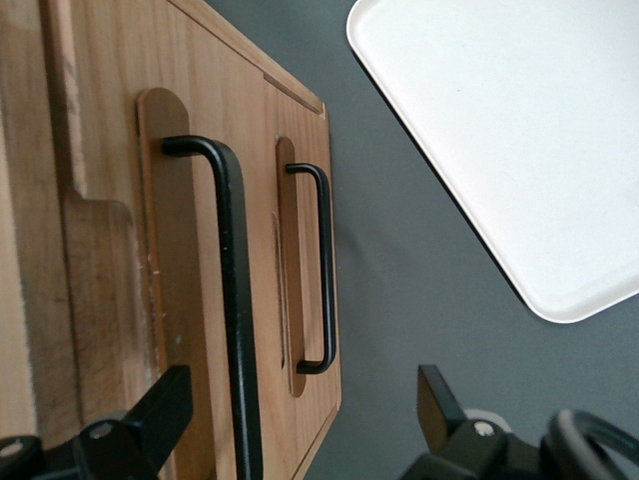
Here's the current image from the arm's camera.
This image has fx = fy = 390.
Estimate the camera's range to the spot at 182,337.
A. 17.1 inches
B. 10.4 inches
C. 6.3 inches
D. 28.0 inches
C
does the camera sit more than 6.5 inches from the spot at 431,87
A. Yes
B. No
A
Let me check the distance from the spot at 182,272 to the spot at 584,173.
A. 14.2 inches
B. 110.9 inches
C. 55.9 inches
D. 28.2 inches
A
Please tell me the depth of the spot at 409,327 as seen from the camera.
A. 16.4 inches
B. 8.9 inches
A
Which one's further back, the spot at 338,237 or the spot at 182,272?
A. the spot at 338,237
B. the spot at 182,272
A
